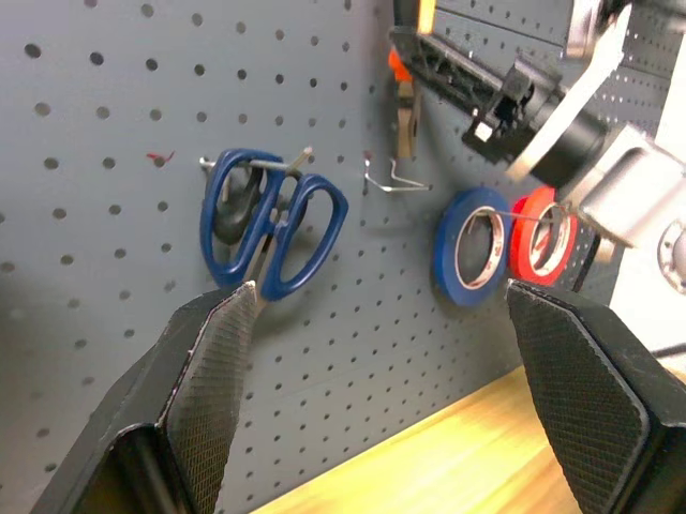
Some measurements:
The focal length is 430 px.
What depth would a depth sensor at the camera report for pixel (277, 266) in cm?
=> 24.3
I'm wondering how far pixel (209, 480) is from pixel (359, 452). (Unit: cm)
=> 37.0
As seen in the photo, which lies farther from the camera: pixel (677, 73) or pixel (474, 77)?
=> pixel (677, 73)
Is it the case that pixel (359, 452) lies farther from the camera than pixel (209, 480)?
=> Yep
